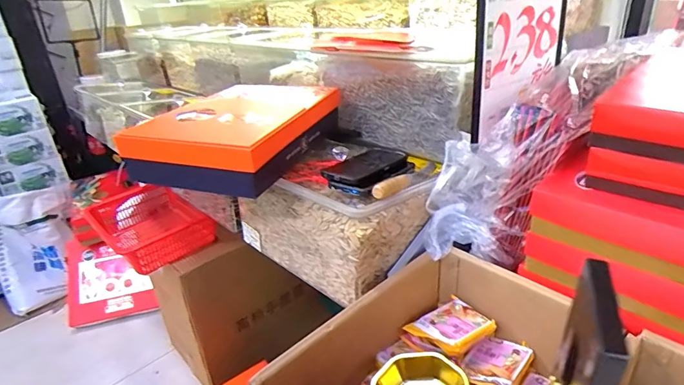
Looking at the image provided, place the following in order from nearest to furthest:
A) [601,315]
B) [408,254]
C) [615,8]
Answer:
[601,315] → [408,254] → [615,8]

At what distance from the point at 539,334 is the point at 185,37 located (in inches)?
58.52

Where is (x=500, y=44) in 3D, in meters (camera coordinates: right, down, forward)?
(0.229, -0.214, 0.610)

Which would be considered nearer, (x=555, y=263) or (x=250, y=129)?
(x=555, y=263)

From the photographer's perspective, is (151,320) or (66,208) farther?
(66,208)

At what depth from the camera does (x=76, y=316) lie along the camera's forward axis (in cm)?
171.5

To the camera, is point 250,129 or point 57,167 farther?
point 57,167

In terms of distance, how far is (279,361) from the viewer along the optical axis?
514 millimetres

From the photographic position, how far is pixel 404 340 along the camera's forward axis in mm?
683

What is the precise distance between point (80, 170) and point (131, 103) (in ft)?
3.937

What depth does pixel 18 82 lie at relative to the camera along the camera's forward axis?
1.951 meters

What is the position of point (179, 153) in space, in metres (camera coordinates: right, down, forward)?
(-0.251, -0.060, 0.649)

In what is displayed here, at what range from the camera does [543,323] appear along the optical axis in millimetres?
628

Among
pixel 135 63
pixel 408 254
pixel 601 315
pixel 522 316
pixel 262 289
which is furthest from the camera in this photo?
pixel 135 63

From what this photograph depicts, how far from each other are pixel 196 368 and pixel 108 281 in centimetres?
56.2

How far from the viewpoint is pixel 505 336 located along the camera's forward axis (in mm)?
657

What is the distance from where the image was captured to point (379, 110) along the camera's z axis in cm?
85.0

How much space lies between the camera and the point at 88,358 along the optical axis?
63.12 inches

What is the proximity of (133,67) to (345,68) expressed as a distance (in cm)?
143.3

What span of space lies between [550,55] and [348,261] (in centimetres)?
46.8

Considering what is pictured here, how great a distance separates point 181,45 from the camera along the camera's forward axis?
1.581m

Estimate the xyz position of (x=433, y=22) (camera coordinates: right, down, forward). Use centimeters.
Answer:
(22.7, -42.0, 104.2)

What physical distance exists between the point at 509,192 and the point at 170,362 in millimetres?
1414
